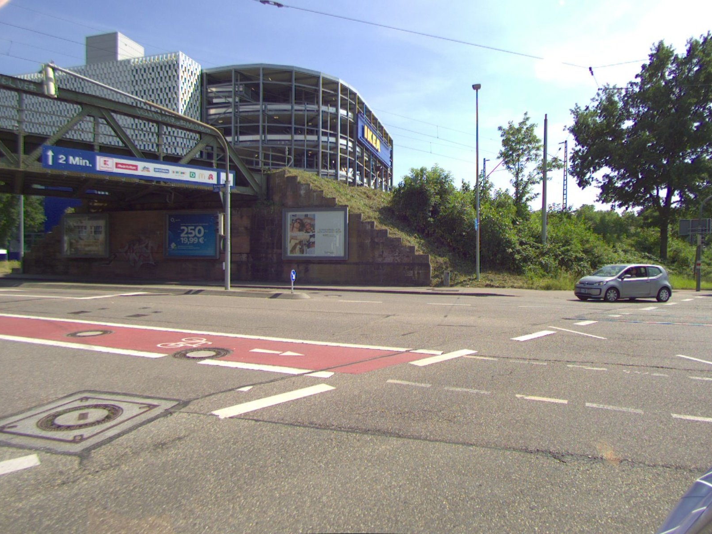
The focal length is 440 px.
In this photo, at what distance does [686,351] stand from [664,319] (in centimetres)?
463

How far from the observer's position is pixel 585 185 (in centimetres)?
4351

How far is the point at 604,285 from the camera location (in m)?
16.6

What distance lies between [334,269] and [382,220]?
12.4 ft

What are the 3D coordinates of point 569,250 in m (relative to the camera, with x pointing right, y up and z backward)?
(12.02, 0.89, -24.86)

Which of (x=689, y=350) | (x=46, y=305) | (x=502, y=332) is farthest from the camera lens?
(x=46, y=305)

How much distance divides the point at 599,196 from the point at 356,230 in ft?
115

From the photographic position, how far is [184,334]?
27.6ft

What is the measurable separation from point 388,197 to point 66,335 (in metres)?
23.9

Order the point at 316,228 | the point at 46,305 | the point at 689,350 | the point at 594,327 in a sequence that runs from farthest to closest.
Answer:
the point at 316,228, the point at 46,305, the point at 594,327, the point at 689,350

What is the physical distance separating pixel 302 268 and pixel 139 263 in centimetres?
1133

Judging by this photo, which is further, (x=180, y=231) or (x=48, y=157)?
(x=180, y=231)

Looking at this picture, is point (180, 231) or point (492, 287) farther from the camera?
point (180, 231)

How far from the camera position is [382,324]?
32.4 ft

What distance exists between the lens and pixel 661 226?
1606 inches

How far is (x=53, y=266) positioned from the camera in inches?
1197

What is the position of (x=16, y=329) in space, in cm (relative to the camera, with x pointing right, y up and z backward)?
(-686, -121, -892)

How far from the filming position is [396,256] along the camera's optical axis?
23.7 meters

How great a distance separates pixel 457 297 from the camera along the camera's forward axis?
17.4 m

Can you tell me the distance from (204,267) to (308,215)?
7.54 m

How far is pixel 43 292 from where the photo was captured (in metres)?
17.1

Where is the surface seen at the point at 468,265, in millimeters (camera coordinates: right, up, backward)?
(6386, 90, -25063)

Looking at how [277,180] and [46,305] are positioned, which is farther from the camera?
[277,180]
